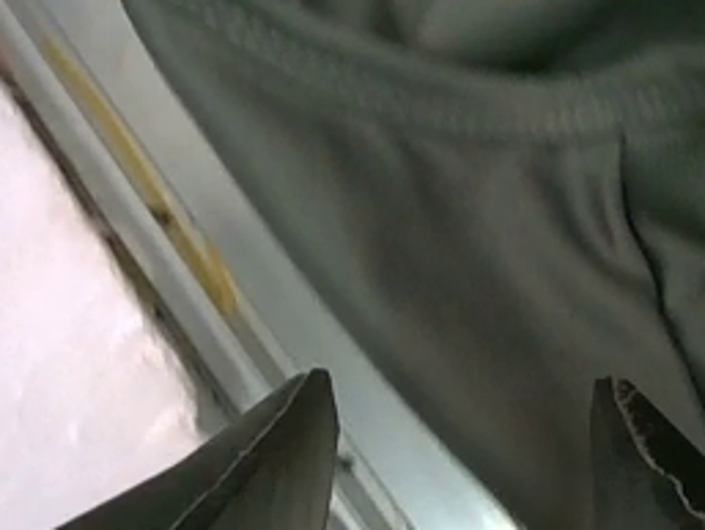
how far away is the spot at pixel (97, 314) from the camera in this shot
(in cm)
26.3 cm
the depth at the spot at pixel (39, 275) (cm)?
27.2 cm
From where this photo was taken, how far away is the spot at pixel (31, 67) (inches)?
11.5 in
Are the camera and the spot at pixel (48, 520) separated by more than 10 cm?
yes
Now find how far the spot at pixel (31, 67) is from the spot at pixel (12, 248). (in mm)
49 mm
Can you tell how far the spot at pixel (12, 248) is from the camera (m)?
0.277 m
